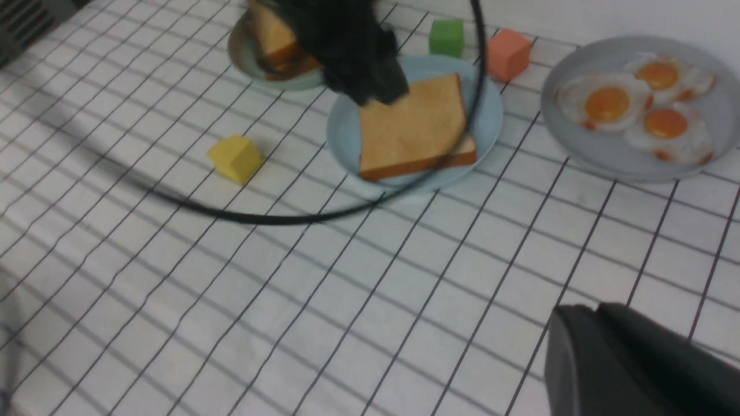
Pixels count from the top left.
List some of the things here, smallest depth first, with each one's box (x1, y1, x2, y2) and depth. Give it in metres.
fried egg: [624, 103, 713, 165], 0.496 m
gray plate: [541, 36, 740, 181], 0.503 m
fried egg: [556, 73, 653, 132], 0.526 m
fried egg: [625, 54, 715, 106], 0.527 m
bread slice: [359, 74, 476, 181], 0.531 m
yellow block: [208, 135, 262, 184], 0.547 m
red block: [487, 29, 531, 82], 0.557 m
blue plate: [327, 55, 504, 192], 0.573 m
green block: [429, 20, 464, 58], 0.589 m

